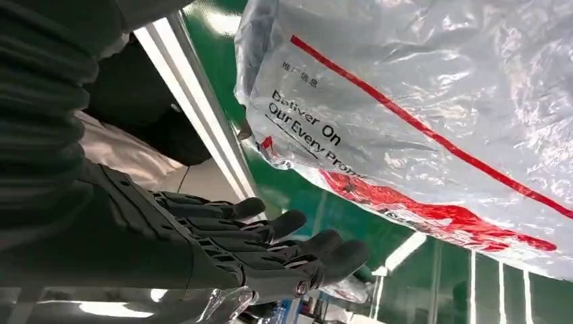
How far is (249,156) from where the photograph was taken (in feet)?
1.21

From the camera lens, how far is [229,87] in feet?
0.86
